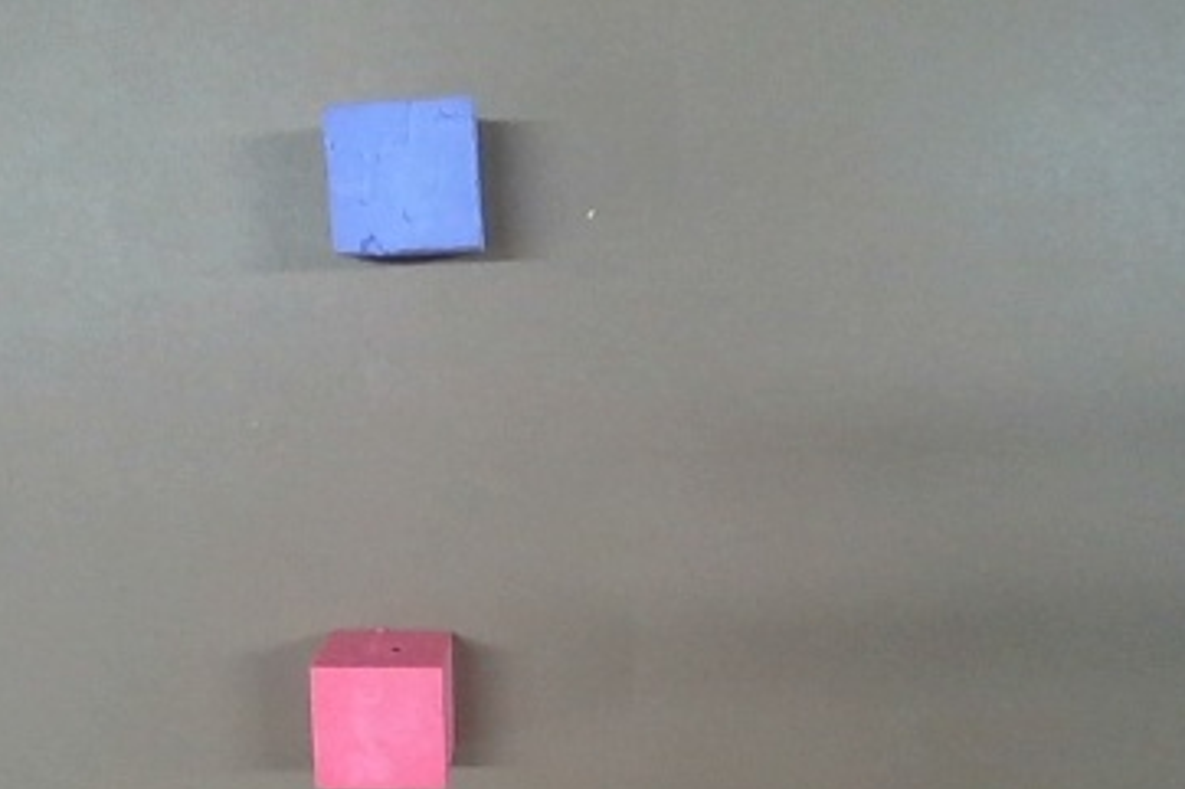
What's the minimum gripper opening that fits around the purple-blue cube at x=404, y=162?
6.1 cm
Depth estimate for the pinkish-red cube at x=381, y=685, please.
56.8 cm
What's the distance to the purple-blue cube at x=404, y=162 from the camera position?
51.6 cm
